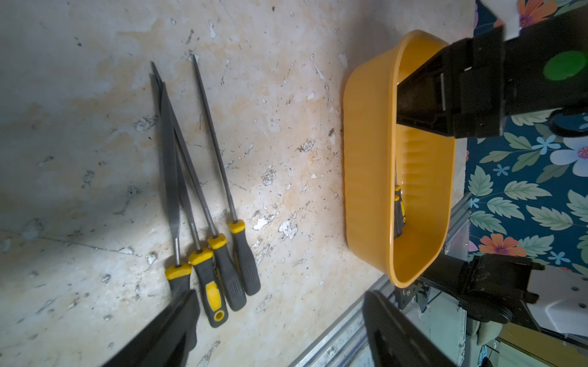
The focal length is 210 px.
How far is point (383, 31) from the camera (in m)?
0.267
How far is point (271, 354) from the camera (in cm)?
21.4
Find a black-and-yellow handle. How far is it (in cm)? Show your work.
Location: (243, 257)
Edge pixels: (234, 223), (254, 294)
Span in pixels = sqrt((254 - 234)^2 + (294 - 223)^2) = 74 px
Actual span ≈ 6.0 cm
Depth = focal length * actual span / span in pixels = 210 * 6.0 / 74 = 17.0 cm
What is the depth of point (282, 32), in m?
0.182
